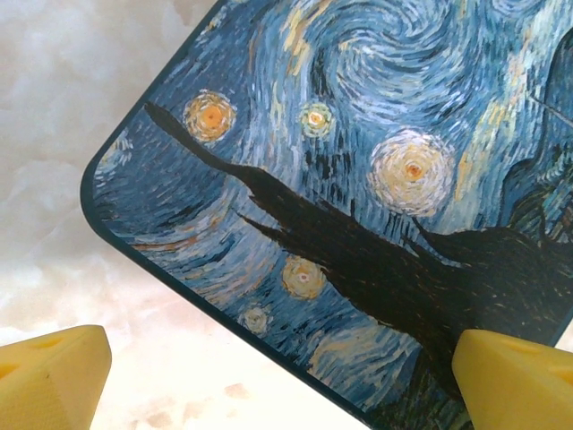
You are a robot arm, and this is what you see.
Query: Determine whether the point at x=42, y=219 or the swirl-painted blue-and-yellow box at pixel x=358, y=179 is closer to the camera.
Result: swirl-painted blue-and-yellow box at pixel x=358, y=179
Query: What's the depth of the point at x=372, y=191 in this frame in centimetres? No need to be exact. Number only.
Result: 9
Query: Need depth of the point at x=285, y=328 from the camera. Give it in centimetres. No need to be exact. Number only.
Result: 9
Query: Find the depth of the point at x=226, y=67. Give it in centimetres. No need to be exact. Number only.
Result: 9
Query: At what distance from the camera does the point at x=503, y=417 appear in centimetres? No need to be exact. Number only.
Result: 8
